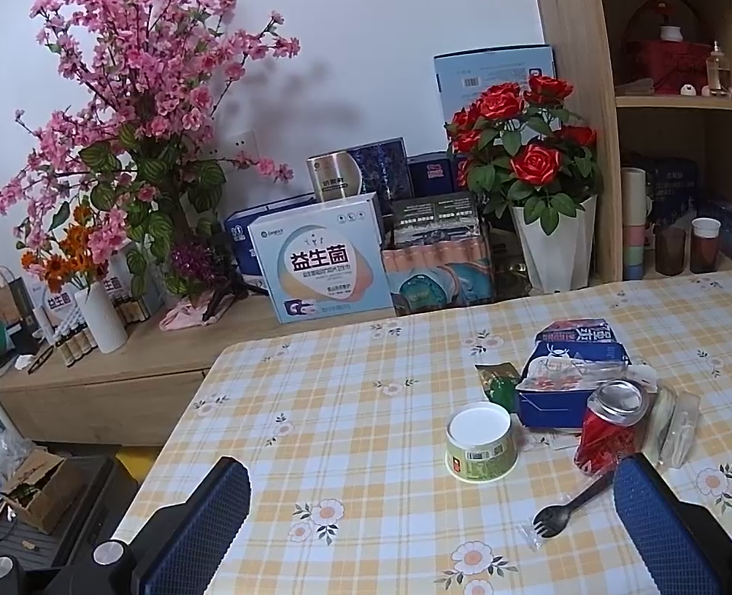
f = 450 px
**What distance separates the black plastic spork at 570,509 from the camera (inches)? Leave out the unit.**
14.5

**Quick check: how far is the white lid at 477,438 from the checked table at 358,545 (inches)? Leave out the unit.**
6.7

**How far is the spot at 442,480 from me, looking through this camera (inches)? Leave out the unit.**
18.3

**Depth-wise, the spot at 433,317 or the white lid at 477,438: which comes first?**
white lid at 477,438

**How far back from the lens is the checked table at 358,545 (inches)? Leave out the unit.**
16.1

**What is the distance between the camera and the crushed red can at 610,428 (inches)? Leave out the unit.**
14.0

